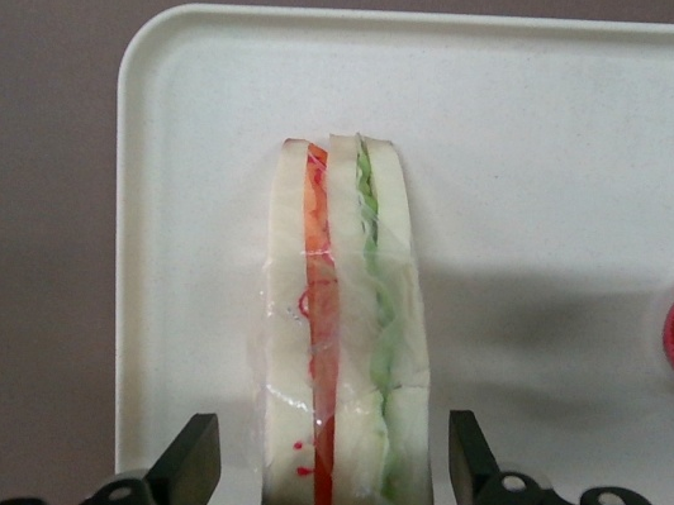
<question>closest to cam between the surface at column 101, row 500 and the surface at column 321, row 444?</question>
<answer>surface at column 101, row 500</answer>
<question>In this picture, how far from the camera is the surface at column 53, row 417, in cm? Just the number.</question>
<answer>24.3</answer>
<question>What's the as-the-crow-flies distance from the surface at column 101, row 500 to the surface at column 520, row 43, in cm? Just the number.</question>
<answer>19.8</answer>
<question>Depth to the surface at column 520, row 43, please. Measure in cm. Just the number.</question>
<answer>18.8</answer>
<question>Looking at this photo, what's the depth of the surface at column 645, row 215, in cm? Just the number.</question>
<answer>18.9</answer>
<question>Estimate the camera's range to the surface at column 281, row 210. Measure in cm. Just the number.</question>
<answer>14.5</answer>
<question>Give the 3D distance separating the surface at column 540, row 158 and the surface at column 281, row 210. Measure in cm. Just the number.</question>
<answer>11.1</answer>
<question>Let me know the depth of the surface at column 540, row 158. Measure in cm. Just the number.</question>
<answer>19.2</answer>
